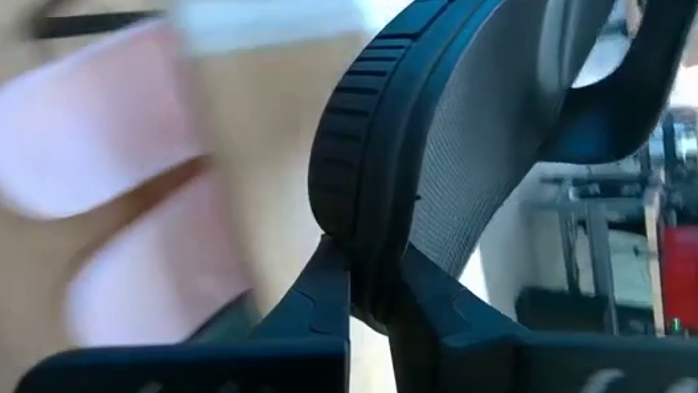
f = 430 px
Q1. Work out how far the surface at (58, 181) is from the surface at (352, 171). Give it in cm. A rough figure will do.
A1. Looks like 20 centimeters.

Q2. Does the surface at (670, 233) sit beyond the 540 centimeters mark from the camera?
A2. no

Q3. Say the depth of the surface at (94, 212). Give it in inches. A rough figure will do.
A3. Roughly 10 inches.

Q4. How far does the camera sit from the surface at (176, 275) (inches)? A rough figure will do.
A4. I'd estimate 11 inches.

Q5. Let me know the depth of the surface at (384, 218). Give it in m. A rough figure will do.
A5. Close to 0.09 meters.

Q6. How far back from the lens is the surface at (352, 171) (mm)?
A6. Looks like 96 millimeters.

